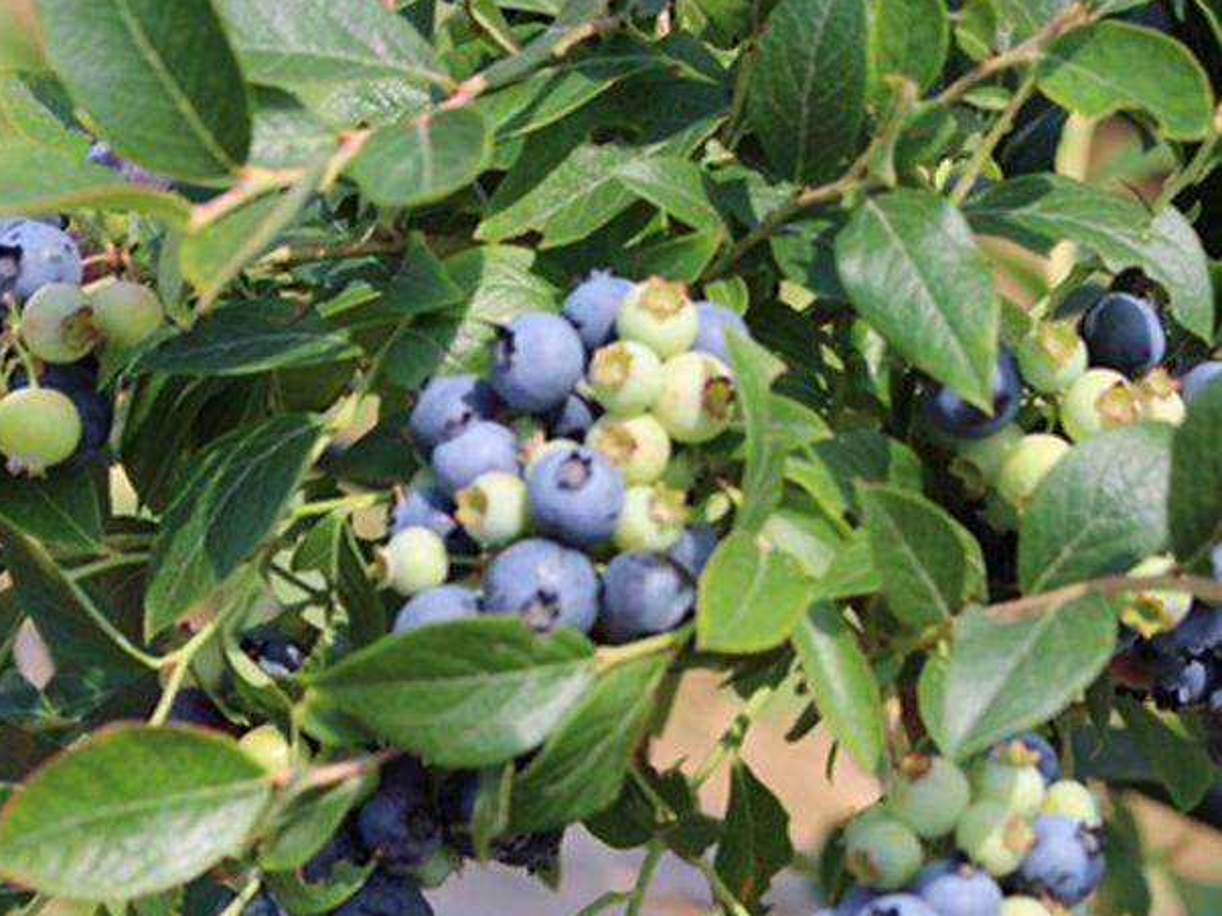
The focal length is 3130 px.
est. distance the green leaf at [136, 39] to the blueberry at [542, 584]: 3.6 inches
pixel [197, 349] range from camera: 18.8 inches
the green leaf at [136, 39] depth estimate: 16.7 inches
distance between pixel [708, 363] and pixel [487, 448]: 1.3 inches
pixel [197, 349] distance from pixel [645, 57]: 3.3 inches
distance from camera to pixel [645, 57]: 19.3 inches
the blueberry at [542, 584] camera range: 17.1 inches
